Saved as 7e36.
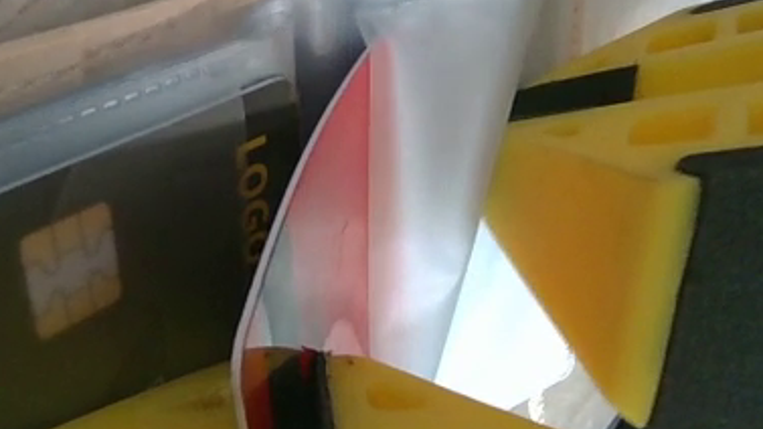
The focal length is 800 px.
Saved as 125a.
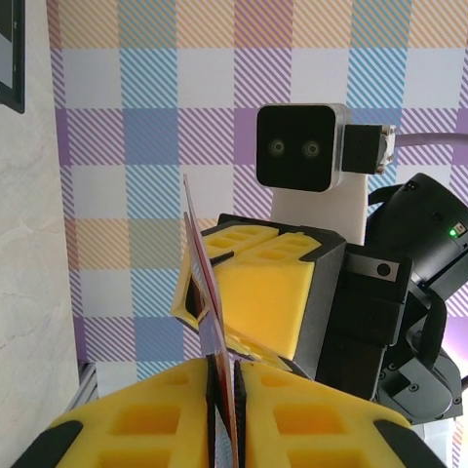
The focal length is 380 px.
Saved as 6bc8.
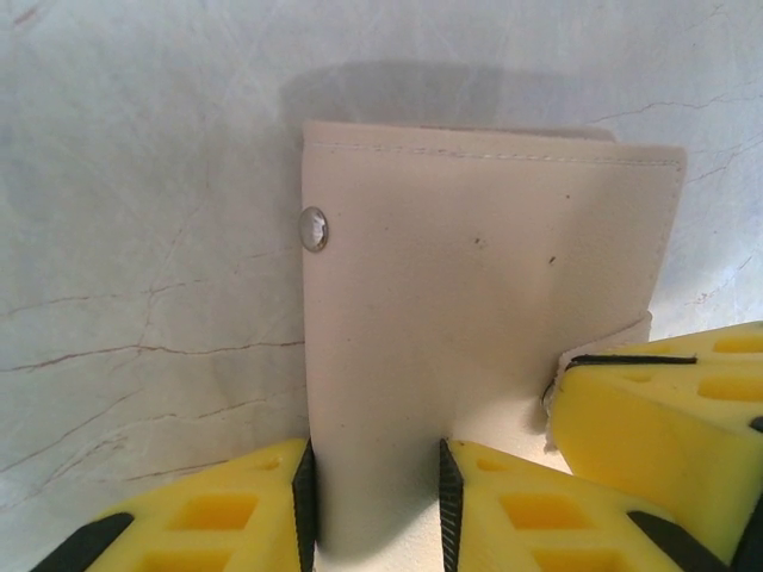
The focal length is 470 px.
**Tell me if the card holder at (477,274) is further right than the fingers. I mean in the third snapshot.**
Yes.

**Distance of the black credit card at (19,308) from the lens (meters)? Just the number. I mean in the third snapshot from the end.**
0.075

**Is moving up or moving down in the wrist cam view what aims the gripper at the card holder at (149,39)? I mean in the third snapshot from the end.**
up

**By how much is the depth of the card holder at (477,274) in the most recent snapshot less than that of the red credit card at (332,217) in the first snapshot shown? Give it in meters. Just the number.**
0.022

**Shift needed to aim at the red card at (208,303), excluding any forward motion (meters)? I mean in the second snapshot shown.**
left 0.005 / up 0.020

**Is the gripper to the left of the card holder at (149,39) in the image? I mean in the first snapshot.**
No.

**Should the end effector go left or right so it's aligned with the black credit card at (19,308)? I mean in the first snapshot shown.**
left

